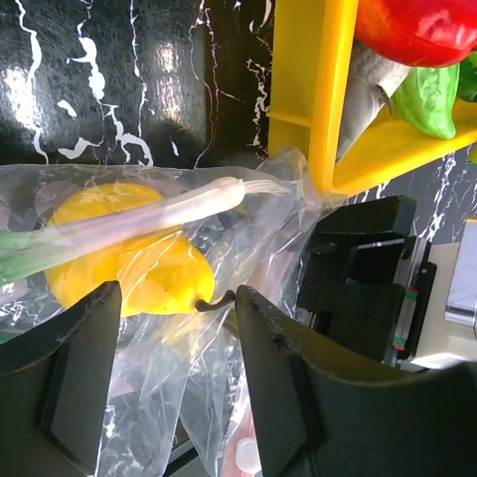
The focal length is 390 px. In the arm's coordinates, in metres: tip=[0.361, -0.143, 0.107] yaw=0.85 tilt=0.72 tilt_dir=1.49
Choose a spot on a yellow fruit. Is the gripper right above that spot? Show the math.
Yellow fruit: at (163, 273)
Where the gripper would land: (140, 260)
Error right in the picture ≈ 0.007 m
Error up in the picture ≈ -0.007 m
Picture right, in the arm's axes = (cos(yaw), sin(yaw)) = (cos(0.85), sin(0.85)) = (0.660, 0.751)
Picture up, in the arm's axes = (-sin(yaw), cos(yaw)) = (-0.751, 0.660)
Move = error right · picture right + error up · picture up = 0.007 · (0.660, 0.751) + (-0.007) · (-0.751, 0.660) = (0.010, 0.001) m
New position = tip + move = (0.361, -0.143) + (0.010, 0.001) = (0.371, -0.142) m
Distance to move = √(0.010² + 0.001²) = 0.010 m
Lined up (within 0.02 m)? 0.010 < 0.02, so yes
